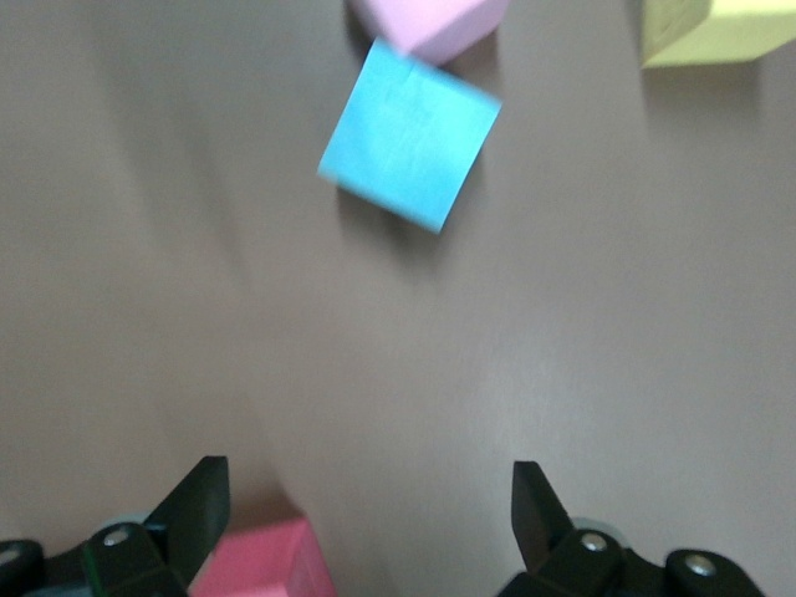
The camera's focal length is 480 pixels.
**Question:** Would you say the yellow block @ (x=687, y=31) is left or right of the gripper?
**Answer:** right

**Question:** Give me the in-plane correction for aiming the gripper at the light blue block @ (x=411, y=133).
**Answer:** right 1.4 cm, up 13.2 cm

**Question:** The pink block @ (x=275, y=560): left or right of the hand?
**Answer:** left

